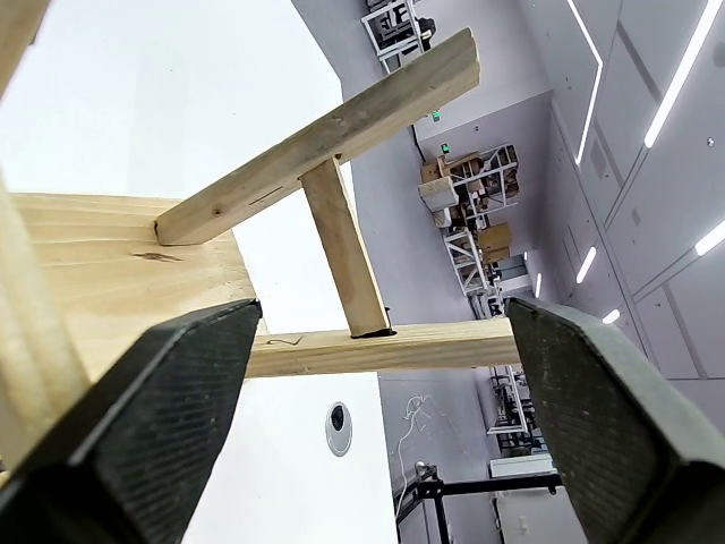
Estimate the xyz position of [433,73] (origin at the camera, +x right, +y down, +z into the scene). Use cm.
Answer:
(2.2, -8.4, 13.4)

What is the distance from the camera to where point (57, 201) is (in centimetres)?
16.7

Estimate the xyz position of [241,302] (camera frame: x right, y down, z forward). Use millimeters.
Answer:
(-37, 4, 93)

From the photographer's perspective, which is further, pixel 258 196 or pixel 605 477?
pixel 258 196

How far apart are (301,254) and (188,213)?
0.595ft

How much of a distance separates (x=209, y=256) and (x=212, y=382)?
0.19m

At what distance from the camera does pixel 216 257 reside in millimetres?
244

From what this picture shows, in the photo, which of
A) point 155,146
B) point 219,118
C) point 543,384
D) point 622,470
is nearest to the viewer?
point 622,470

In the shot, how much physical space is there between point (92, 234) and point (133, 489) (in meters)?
0.17

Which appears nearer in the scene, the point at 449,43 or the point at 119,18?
the point at 449,43

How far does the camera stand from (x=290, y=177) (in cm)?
16.7

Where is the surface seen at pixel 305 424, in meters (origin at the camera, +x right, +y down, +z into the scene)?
(-0.065, 0.123, 0.312)

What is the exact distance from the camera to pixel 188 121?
0.28 metres

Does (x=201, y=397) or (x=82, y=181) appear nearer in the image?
(x=201, y=397)

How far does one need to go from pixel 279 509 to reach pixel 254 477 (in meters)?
0.04

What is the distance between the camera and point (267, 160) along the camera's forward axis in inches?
6.64

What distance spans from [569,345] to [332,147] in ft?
0.42

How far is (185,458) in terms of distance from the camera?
6.6 centimetres

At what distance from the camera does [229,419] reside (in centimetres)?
8.3

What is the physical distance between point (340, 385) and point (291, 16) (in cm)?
54.1

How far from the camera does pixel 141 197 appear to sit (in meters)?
0.21

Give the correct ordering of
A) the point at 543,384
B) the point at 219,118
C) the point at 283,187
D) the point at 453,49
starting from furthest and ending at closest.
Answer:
the point at 219,118 → the point at 283,187 → the point at 453,49 → the point at 543,384

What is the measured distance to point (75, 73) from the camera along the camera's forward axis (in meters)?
0.20
